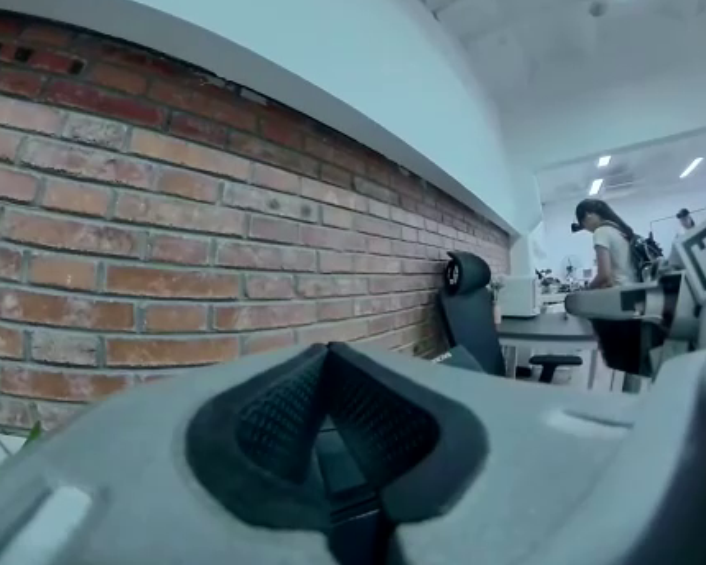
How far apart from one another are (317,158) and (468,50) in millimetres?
2368

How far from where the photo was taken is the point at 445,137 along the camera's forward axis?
2.787 ft

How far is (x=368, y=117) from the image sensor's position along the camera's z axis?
497mm

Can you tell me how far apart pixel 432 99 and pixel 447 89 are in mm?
307

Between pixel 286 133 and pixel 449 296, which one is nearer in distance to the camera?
pixel 286 133

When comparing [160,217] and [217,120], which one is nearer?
[160,217]

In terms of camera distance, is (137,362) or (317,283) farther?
(317,283)

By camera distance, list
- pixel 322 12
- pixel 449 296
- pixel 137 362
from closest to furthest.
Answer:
pixel 137 362 < pixel 322 12 < pixel 449 296

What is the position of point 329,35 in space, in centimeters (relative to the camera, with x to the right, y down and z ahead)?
(-4.4, -57.1, 39.8)

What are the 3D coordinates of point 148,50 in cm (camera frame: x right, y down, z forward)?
(-38.7, -41.8, 24.1)

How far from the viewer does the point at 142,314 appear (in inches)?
12.63

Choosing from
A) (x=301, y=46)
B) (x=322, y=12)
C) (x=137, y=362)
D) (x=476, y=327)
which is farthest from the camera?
(x=476, y=327)

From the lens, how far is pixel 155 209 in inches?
12.64

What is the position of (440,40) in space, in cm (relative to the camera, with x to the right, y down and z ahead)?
(59.5, -144.2, 103.7)

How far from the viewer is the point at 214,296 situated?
409mm

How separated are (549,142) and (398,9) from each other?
7.772ft

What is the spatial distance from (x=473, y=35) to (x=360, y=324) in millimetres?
2552

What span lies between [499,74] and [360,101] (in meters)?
2.66

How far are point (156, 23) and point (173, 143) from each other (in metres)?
0.21

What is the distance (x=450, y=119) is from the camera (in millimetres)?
919

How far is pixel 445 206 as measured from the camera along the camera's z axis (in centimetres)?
113.7

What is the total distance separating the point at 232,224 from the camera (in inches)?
16.71

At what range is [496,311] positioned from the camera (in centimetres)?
142.7
